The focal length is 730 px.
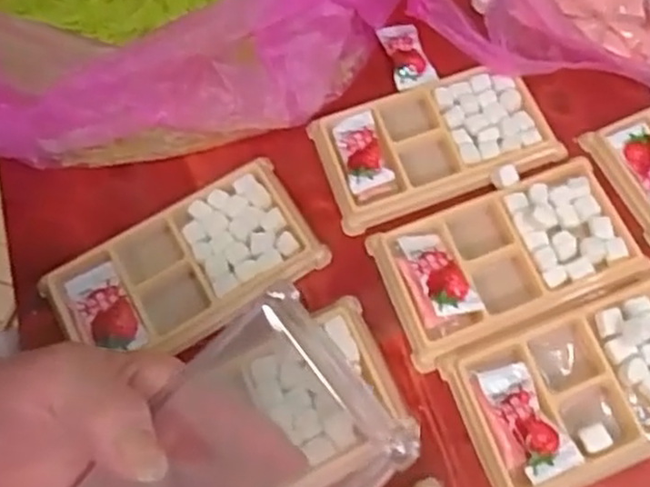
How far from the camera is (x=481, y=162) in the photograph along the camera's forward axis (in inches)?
16.34

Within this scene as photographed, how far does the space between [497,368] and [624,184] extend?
0.14 m

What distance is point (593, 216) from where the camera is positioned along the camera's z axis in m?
0.40

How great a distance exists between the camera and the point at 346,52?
1.516 ft

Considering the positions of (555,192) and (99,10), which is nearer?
(555,192)

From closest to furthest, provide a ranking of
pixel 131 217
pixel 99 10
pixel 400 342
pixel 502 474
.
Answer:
pixel 502 474 → pixel 400 342 → pixel 131 217 → pixel 99 10

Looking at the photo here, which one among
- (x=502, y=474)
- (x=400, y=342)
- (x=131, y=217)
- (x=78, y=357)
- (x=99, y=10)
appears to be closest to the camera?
(x=78, y=357)

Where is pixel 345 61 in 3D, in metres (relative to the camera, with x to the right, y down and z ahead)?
(0.014, -0.118, 0.463)

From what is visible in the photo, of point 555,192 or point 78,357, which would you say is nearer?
point 78,357

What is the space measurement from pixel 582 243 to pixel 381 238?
0.362 feet

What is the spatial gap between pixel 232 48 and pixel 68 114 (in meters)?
0.10

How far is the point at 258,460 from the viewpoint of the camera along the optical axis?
27.7cm

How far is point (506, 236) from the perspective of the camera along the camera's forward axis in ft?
1.31

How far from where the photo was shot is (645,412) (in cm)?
35.3

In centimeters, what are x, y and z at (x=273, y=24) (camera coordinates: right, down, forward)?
(-3.0, -12.8, 41.9)

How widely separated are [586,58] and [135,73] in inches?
10.61

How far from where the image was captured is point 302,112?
17.37 inches

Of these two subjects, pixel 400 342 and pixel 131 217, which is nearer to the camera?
pixel 400 342

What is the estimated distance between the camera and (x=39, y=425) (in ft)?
0.96

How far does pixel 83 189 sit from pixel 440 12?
9.63 inches

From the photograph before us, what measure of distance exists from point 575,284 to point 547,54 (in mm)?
148

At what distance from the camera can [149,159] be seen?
0.46 meters

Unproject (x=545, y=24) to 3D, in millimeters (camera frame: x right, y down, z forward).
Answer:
(139, -138, 434)
